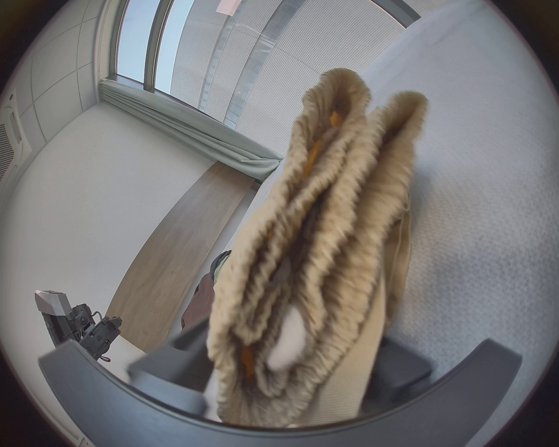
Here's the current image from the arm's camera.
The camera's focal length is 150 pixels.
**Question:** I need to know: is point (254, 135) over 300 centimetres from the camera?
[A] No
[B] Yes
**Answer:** A

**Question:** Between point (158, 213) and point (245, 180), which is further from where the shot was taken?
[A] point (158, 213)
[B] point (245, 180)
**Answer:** B

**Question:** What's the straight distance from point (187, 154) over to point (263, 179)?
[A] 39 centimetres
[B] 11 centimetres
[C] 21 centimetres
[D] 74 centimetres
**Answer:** D

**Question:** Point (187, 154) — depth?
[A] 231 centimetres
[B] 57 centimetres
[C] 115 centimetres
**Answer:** C

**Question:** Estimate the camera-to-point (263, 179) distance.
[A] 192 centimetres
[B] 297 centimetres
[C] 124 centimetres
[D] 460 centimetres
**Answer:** C

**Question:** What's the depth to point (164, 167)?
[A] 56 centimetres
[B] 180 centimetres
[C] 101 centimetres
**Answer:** C

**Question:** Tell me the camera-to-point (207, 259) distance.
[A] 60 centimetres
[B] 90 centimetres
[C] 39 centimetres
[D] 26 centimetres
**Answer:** B

